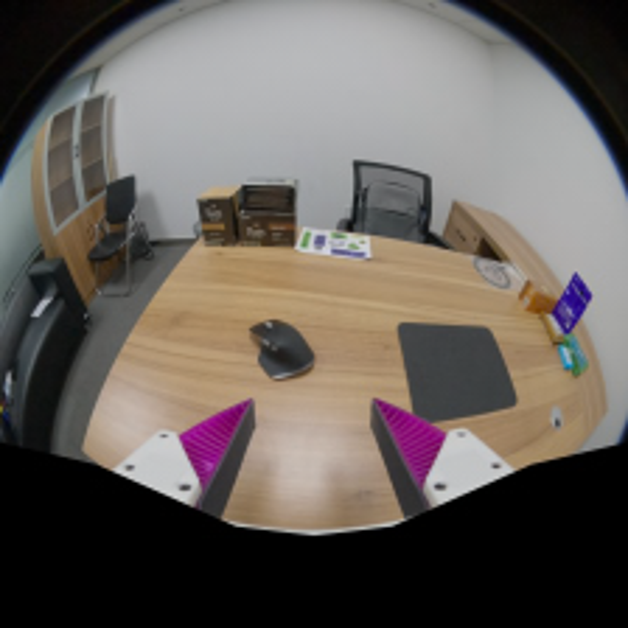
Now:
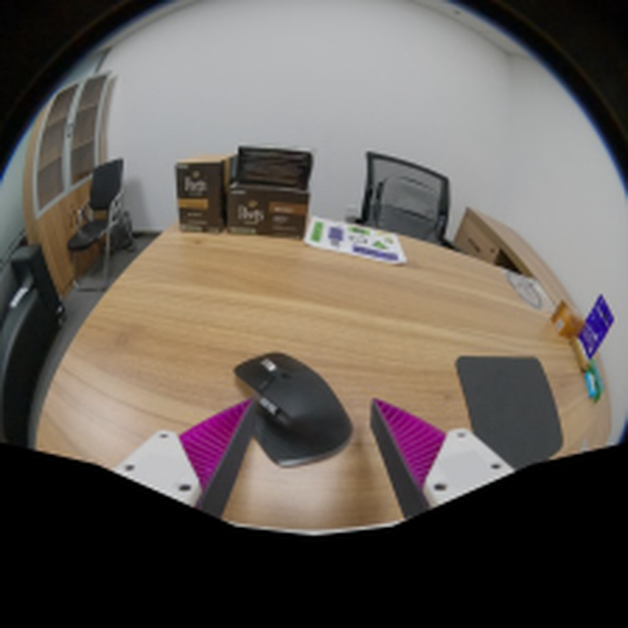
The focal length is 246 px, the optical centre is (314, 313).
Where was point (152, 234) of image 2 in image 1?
[169, 241]
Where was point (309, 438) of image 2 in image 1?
[288, 360]
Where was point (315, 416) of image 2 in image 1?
[290, 346]
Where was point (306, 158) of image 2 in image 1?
[290, 190]
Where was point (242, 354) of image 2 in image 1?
[254, 321]
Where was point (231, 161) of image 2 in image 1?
[237, 194]
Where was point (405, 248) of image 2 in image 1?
[373, 246]
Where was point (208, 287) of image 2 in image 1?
[231, 284]
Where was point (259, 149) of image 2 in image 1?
[257, 186]
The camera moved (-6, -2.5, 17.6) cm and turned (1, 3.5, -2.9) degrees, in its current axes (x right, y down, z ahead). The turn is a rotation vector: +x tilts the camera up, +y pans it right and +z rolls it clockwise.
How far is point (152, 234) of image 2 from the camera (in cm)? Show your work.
Match in image 1: (169, 241)
Lens distortion: too large to triangulate
Depth by eye ~ 169.8 cm
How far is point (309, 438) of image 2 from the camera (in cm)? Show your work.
Match in image 1: (288, 360)
Lens distortion: too large to triangulate
Depth by eye ~ 17.6 cm
